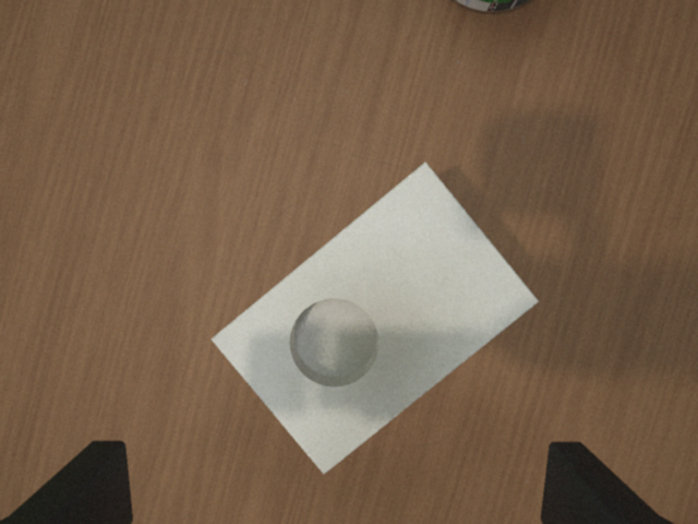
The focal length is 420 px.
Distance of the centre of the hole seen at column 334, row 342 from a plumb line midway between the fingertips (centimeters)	1.6
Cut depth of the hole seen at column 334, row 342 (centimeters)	1.1
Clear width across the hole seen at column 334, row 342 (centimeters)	2.9
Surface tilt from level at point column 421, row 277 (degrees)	0
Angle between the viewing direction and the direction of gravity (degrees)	2
